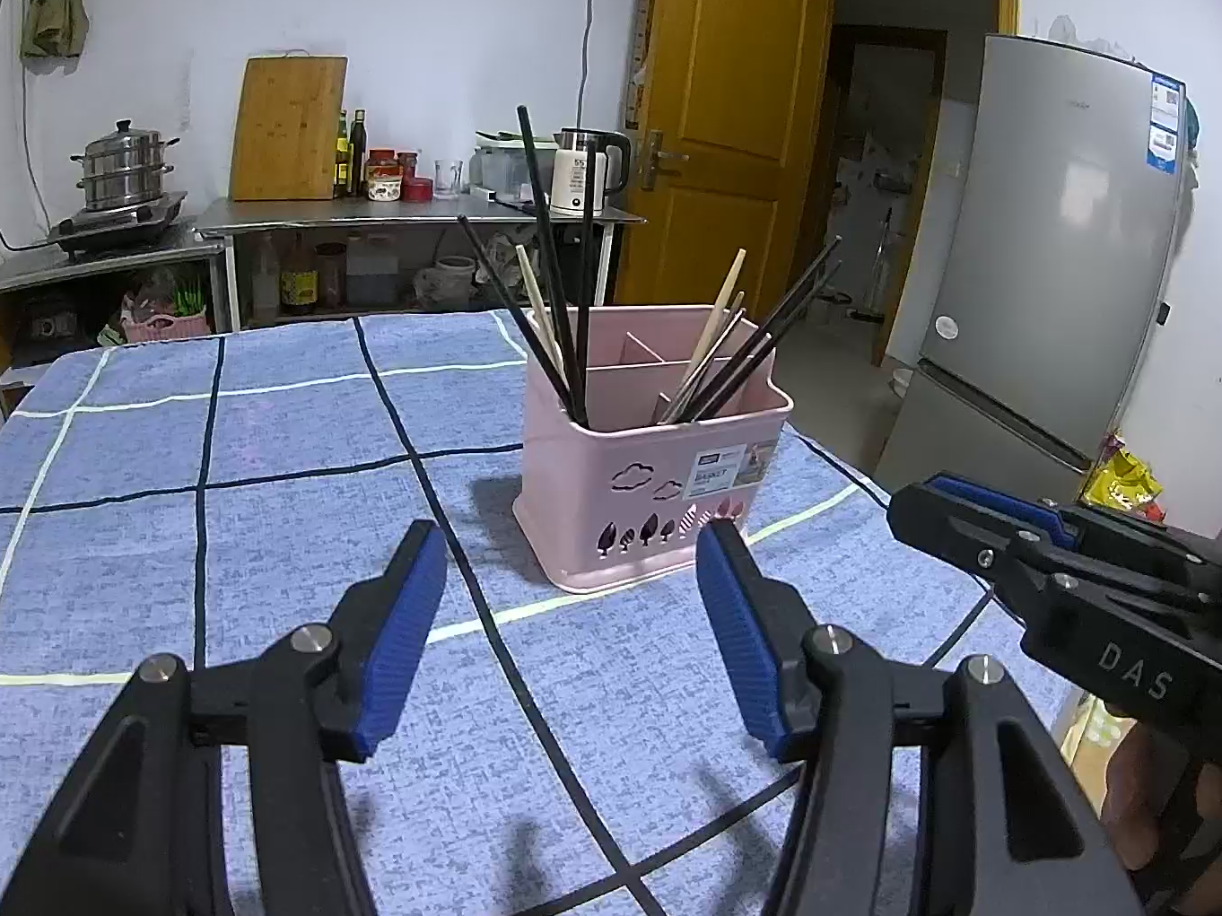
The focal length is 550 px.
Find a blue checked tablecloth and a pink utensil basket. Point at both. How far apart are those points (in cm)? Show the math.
Blue checked tablecloth: pixel (216, 579), depth ~ 26.7 cm
Pink utensil basket: pixel (649, 489), depth ~ 29.7 cm
Offset in the image plane ~ 26.0 cm
Depth offset = 29.7 - 26.7 = 3.0 cm
Distance = sqrt(offset in the image plane**2 + depth offset**2) = sqrt(26.0**2 + 3.0**2) = 26.2 cm
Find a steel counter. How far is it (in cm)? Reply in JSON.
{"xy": [415, 212], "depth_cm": 132.3}
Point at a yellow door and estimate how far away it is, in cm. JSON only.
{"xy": [728, 149], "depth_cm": 167.4}
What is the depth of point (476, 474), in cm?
39.7
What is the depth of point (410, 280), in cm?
166.0
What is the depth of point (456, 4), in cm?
140.9
